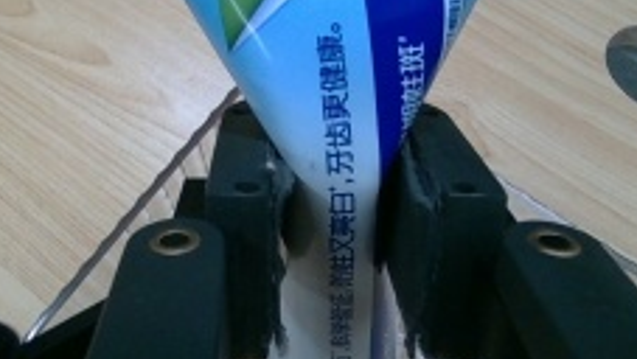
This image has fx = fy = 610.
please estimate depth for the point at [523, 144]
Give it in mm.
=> 268
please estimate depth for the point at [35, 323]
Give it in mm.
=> 221
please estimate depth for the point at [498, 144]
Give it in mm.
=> 268
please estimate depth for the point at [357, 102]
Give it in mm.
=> 81
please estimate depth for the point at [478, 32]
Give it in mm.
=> 291
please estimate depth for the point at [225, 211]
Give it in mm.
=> 77
